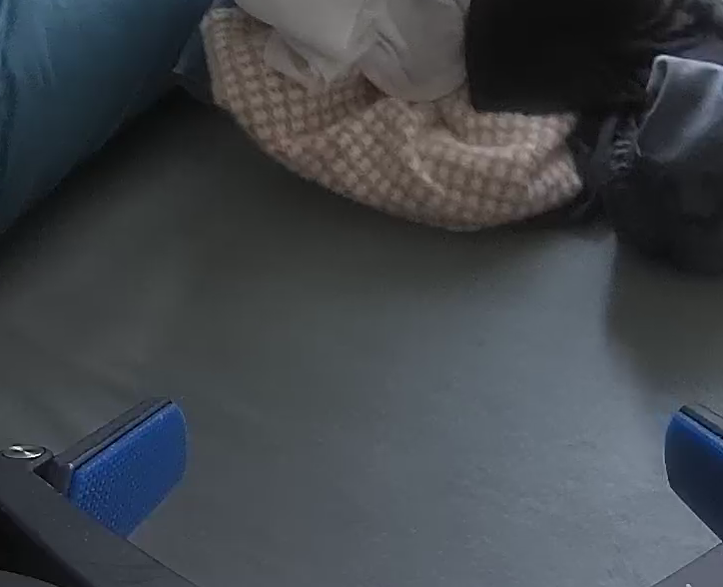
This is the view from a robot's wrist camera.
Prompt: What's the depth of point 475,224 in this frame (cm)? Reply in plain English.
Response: Its depth is about 47.7 cm.

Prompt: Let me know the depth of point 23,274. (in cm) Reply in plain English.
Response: Roughly 50.9 cm.

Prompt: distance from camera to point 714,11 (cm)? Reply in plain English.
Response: Around 48.0 cm.

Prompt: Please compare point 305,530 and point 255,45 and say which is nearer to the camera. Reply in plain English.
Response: That's point 305,530.

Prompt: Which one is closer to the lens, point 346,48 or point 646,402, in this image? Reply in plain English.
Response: I'd say point 646,402.

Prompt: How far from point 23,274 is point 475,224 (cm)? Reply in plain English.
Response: I get 32.2 cm.

